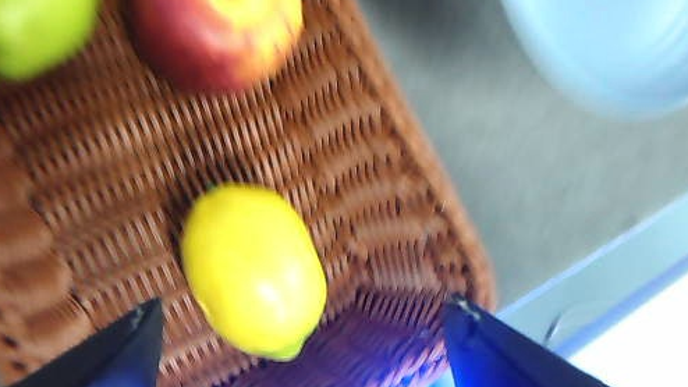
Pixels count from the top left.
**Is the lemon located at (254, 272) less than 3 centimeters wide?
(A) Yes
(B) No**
(B) No

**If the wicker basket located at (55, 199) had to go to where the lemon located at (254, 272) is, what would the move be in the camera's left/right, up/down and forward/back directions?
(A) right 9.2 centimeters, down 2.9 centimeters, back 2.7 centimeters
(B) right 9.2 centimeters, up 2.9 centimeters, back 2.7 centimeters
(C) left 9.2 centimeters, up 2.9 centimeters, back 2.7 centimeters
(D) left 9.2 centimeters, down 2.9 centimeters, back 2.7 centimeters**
(A) right 9.2 centimeters, down 2.9 centimeters, back 2.7 centimeters

